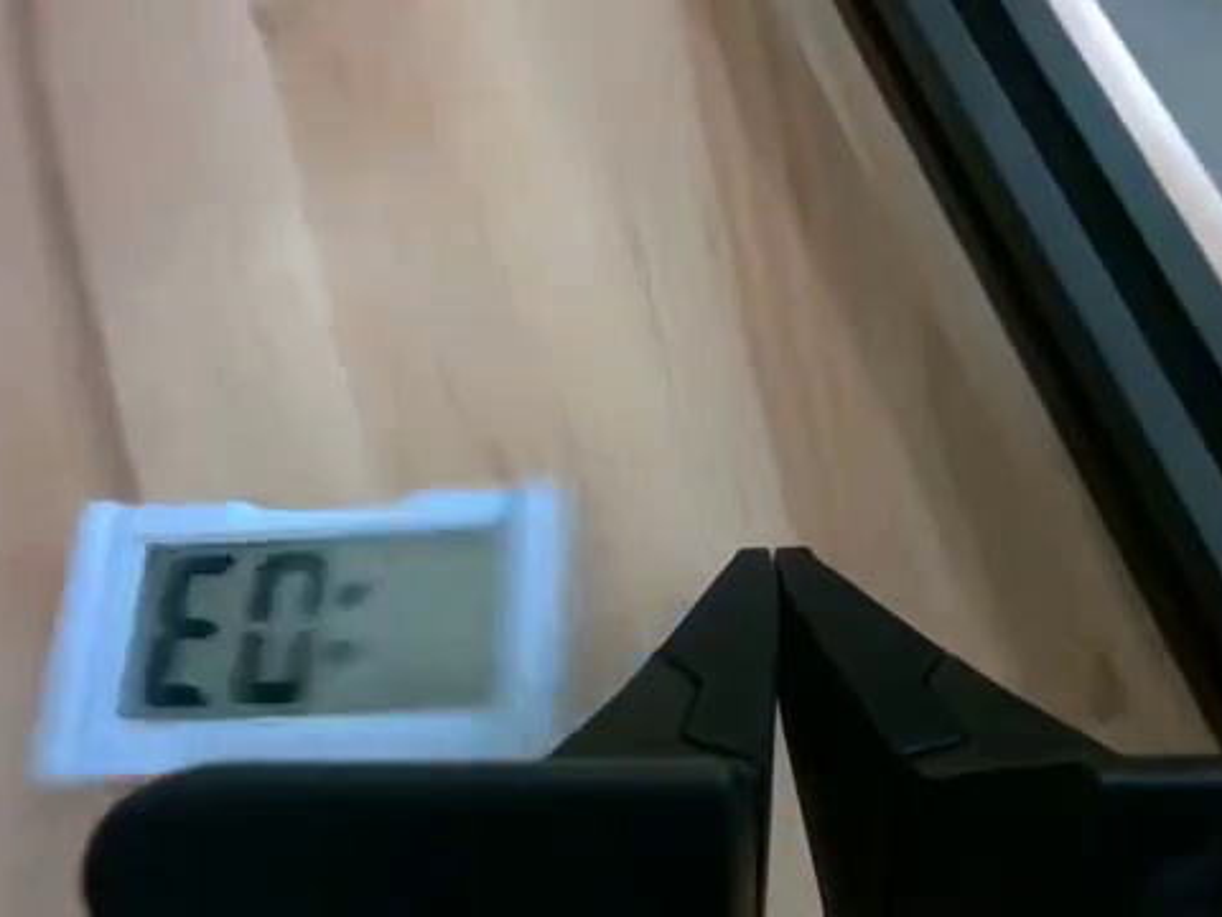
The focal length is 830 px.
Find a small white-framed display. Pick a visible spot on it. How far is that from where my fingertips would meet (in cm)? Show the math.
Where the fingertips would meet: at (794, 593), depth: about 10.9 cm
Small white-framed display: at (283, 635), depth: about 11.4 cm
Forward = object depth - fingertip depth = 11.4 - 10.9 = 0.5 cm
Right of the fingertips: about -7.0 cm
Down from the fingertips: about 0.7 cm
Total distance = sqrt(forward^2 + right^2 + down^2) = sqrt(0.5^2 + (-7.0)^2 + 0.7^2) = 7.1 cm
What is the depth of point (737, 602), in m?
0.09
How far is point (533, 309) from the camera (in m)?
0.13
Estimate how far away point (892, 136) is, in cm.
13.7
